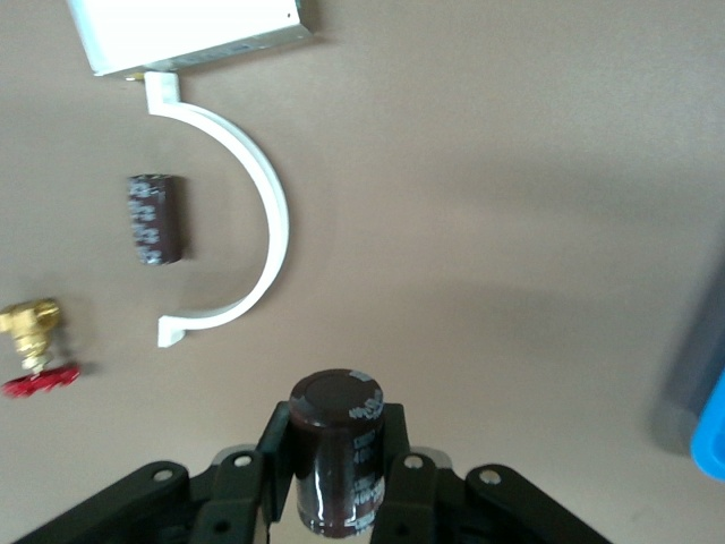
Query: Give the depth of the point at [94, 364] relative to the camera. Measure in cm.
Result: About 38.4 cm
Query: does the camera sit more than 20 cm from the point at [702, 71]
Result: Yes
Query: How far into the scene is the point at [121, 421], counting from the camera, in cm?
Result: About 40.3 cm
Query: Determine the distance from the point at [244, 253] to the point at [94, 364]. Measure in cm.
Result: About 18.1 cm
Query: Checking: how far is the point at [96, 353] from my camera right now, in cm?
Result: About 37.9 cm
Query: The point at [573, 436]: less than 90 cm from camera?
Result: Yes
